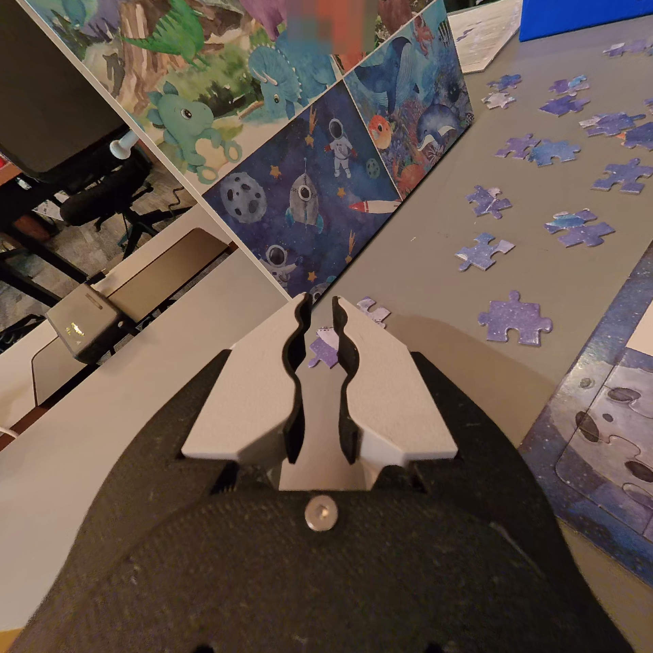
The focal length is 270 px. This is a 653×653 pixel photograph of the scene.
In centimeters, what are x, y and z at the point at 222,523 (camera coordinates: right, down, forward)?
(-1.9, 3.5, 4.9)

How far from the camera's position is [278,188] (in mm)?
198

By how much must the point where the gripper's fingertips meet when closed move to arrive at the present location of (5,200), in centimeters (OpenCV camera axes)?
(-127.8, -48.6, 93.8)

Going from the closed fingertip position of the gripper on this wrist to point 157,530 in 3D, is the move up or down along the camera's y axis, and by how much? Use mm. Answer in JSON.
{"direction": "down", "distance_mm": 50}

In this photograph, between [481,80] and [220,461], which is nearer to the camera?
[220,461]

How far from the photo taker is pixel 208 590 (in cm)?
4.1

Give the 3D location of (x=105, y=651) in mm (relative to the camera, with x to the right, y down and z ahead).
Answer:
(-29, 43, 36)

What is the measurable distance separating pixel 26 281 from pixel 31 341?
5.018 ft

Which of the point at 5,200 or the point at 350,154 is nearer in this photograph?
the point at 350,154

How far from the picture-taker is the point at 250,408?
0.245ft

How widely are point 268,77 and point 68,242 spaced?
3.48 metres

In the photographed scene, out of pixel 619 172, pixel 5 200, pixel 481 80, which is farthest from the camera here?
pixel 5 200

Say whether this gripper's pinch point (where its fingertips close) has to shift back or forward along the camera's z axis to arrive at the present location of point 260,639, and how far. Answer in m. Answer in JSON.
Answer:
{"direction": "back", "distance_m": 0.115}

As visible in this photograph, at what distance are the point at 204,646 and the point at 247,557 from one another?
10mm

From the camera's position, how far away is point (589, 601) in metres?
0.04

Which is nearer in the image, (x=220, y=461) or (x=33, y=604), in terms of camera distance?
(x=220, y=461)

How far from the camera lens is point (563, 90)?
0.29 m

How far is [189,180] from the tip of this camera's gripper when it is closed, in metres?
0.11

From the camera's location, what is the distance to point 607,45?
31.1 cm

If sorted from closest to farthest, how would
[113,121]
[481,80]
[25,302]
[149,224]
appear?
[113,121] → [481,80] → [149,224] → [25,302]

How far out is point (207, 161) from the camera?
17.1 cm

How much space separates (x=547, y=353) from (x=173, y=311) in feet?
1.05

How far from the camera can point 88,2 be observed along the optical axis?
13.3 cm

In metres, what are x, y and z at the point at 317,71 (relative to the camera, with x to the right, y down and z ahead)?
(-0.007, -0.187, 0.201)

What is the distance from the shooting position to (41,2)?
12.5 cm

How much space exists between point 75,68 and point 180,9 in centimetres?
6.6

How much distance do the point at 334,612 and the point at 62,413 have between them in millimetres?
333
